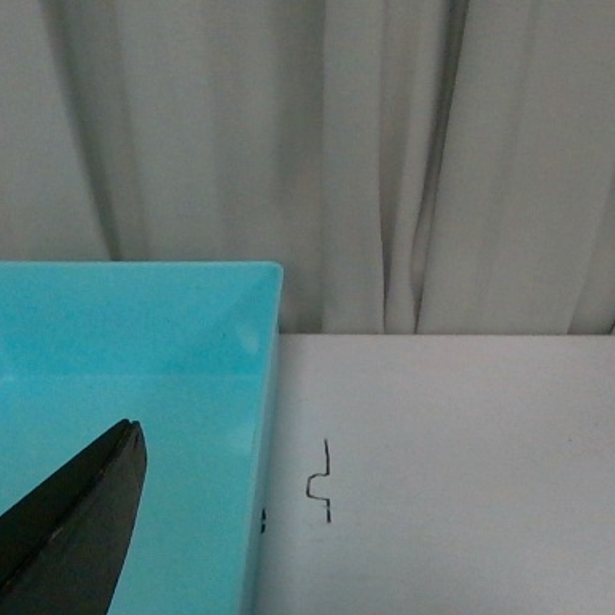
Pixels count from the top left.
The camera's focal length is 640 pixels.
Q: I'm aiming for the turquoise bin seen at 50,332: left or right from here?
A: Left.
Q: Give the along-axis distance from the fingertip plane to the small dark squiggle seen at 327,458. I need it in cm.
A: 24.9 centimetres.
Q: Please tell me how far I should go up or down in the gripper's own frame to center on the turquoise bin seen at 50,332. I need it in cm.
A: 20.1 centimetres down.
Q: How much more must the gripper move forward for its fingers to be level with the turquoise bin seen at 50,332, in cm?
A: 32.8 centimetres.
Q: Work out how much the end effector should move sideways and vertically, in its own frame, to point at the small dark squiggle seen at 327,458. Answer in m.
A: 0.013 metres left / 0.254 metres down.
